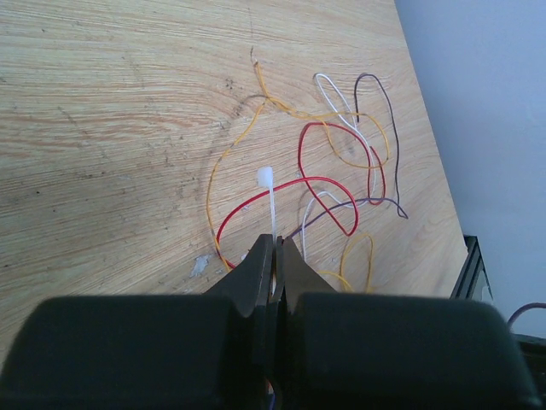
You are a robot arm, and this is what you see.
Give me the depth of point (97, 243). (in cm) 16.0 centimetres
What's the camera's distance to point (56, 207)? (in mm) 150 millimetres
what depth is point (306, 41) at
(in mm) 330 millimetres
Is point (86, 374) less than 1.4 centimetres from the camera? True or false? false
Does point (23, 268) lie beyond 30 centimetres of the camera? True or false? false
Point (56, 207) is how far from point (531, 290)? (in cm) 79.7 centimetres
